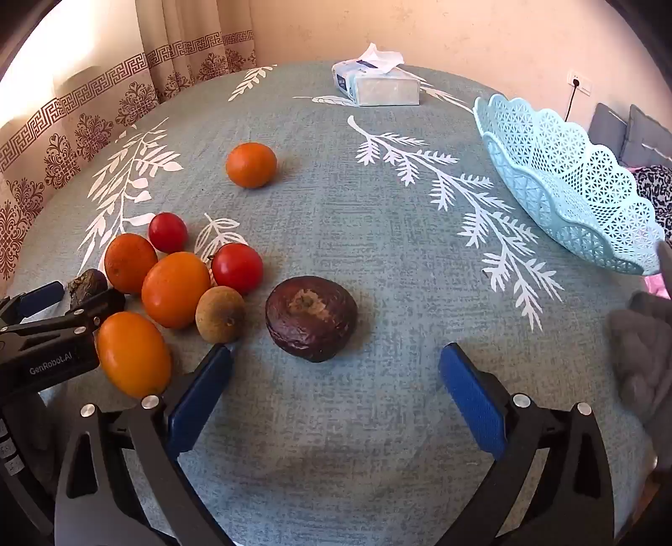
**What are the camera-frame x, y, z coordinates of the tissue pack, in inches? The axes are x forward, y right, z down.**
(9.9, 1.5, -9.4)

